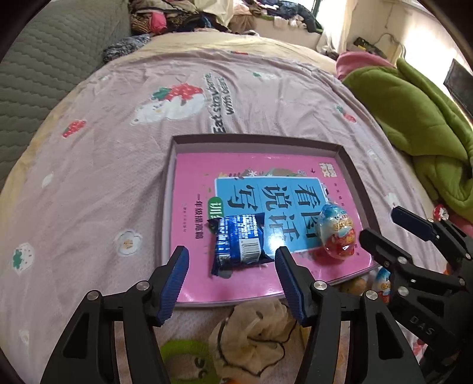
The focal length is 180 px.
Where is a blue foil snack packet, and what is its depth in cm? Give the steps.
Position in the image: (239, 234)
Endpoints: (235, 215), (242, 266)
Span in pixels = √((242 − 235)² + (266 − 215)²) = 51 px
Actual span ≈ 5.6 cm
Depth = focal length × actual span ÷ span in pixels = 180 × 5.6 ÷ 51 = 19.8 cm
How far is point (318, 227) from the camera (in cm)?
20.8
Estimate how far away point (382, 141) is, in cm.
36.3
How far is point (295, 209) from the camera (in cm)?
24.3
